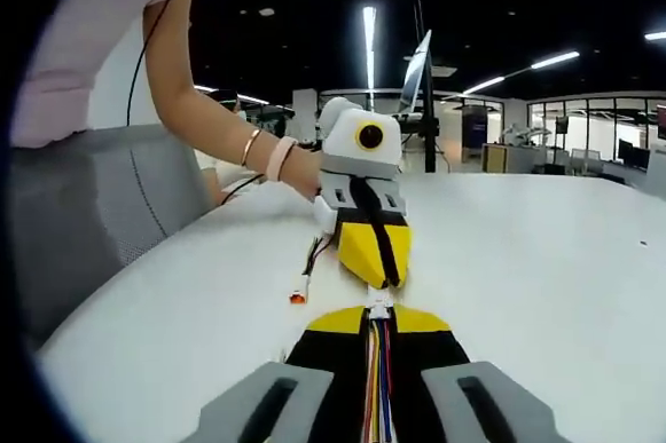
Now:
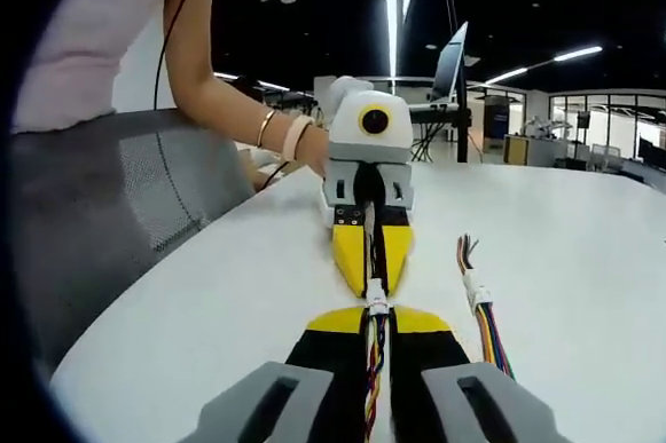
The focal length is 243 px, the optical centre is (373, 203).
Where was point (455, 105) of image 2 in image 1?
[418, 115]
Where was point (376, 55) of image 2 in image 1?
[354, 68]
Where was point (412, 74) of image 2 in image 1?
[389, 86]
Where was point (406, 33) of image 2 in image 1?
[383, 45]
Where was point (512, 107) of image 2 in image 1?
[491, 116]
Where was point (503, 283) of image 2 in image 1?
[433, 297]
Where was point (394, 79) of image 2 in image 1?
[373, 91]
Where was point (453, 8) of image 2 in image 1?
[421, 18]
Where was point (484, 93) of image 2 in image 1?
[462, 103]
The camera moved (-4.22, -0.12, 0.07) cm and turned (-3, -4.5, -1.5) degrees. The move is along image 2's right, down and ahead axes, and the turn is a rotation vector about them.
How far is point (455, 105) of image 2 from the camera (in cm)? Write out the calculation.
In image 1: (418, 115)
Lens distortion: too large to triangulate
Estimated depth ≈ 54.2 cm
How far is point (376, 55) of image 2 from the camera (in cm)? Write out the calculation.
In image 1: (354, 68)
Lens distortion: too large to triangulate
Estimated depth ≈ 423.6 cm
